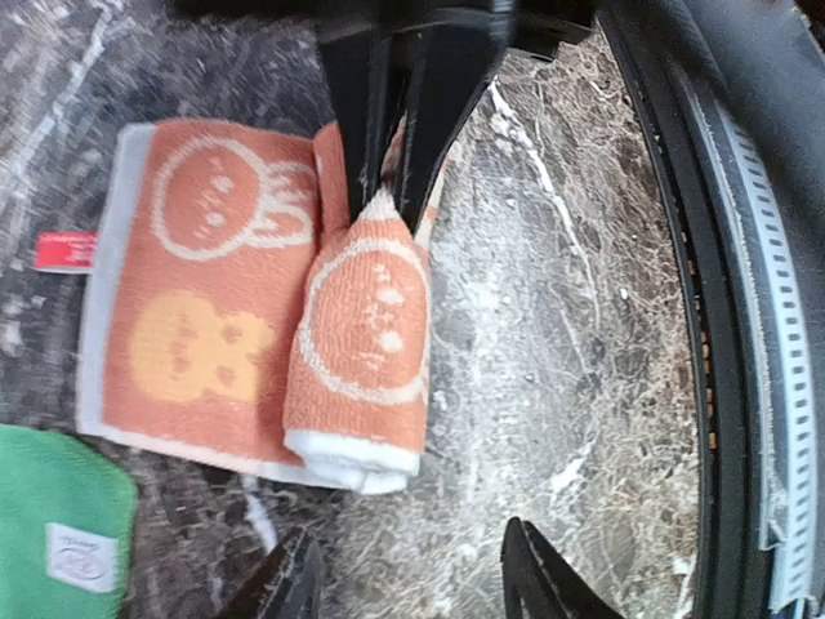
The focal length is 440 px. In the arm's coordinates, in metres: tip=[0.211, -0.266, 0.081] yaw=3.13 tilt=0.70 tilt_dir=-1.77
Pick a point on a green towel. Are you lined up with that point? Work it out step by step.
Green towel: at (67, 502)
Spot straight below the gripper: (383, 500)
Gap right in the picture: about -0.130 m
Gap up in the picture: about -0.010 m
Picture right, in the arm's axes = (cos(yaw), sin(yaw)) = (cos(3.13), sin(3.13)) = (-1.000, 0.012)
Picture up, in the arm's axes = (-sin(yaw), cos(yaw)) = (-0.012, -1.000)
Move = gap right * picture right + gap up * picture up = -0.130 * (-1.000, 0.012) + (-0.010) * (-0.012, -1.000) = (0.130, 0.008) m
Goal = tip + move = (0.211, -0.266) + (0.130, 0.008) = (0.341, -0.258) m
Length of the move = sqrt(0.130^2 + 0.008^2) = 0.130 m
Lined up (within 0.02 m)? 0.130 >= 0.02, so no
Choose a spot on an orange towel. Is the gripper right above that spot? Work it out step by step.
Orange towel: at (222, 355)
Spot straight below the gripper: (383, 500)
Gap right in the picture: about -0.058 m
Gap up in the picture: about 0.052 m
Picture right, in the arm's axes = (cos(yaw), sin(yaw)) = (cos(3.13), sin(3.13)) = (-1.000, 0.012)
Picture up, in the arm's axes = (-sin(yaw), cos(yaw)) = (-0.012, -1.000)
Move = gap right * picture right + gap up * picture up = -0.058 * (-1.000, 0.012) + 0.052 * (-0.012, -1.000) = (0.057, -0.053) m
Goal = tip + move = (0.211, -0.266) + (0.057, -0.053) = (0.268, -0.319) m
Length of the move = sqrt(0.057^2 + (-0.053)^2) = 0.078 m
Lined up (within 0.02 m)? 0.078 >= 0.02, so no
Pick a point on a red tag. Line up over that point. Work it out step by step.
Red tag: at (65, 252)
Spot straight below the gripper: (383, 500)
Gap right in the picture: about -0.144 m
Gap up in the picture: about 0.097 m
Picture right, in the arm's axes = (cos(yaw), sin(yaw)) = (cos(3.13), sin(3.13)) = (-1.000, 0.012)
Picture up, in the arm's axes = (-sin(yaw), cos(yaw)) = (-0.012, -1.000)
Move = gap right * picture right + gap up * picture up = -0.144 * (-1.000, 0.012) + 0.097 * (-0.012, -1.000) = (0.143, -0.099) m
Goal = tip + move = (0.211, -0.266) + (0.143, -0.099) = (0.354, -0.365) m
Length of the move = sqrt(0.143^2 + (-0.099)^2) = 0.174 m
Lined up before moving (within 0.02 m)? 0.174 >= 0.02, so no
